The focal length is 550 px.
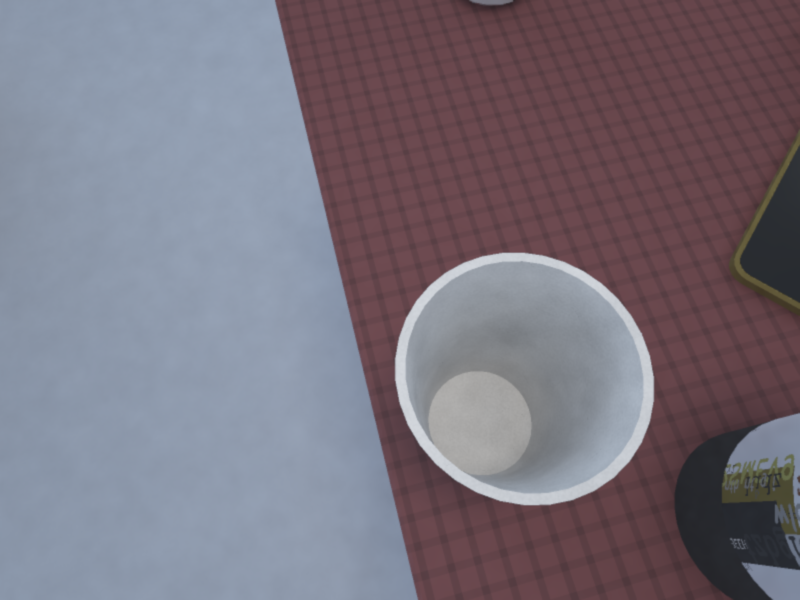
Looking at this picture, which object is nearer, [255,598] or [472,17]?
[472,17]

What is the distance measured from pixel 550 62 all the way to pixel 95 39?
1.461 m

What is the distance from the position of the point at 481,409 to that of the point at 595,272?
9.7cm

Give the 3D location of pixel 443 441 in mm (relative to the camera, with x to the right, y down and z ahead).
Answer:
(20, 65, 256)

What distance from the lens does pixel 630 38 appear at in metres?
0.351

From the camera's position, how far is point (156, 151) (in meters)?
1.279

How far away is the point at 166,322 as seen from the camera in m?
1.127

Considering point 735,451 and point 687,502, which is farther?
point 687,502

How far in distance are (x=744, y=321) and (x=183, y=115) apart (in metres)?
1.322

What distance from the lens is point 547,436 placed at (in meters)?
0.234

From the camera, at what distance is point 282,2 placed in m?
0.363

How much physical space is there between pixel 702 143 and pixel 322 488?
87.3 cm

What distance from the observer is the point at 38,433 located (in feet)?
3.433

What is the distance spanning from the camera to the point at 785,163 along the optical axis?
30.8 cm

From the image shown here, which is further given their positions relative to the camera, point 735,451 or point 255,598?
point 255,598

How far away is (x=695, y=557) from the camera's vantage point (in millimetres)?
238

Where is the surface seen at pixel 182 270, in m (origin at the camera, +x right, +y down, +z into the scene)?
(-0.459, -0.062, 1.169)

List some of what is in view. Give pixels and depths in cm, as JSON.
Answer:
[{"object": "cup", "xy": [524, 378], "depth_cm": 25.2}]
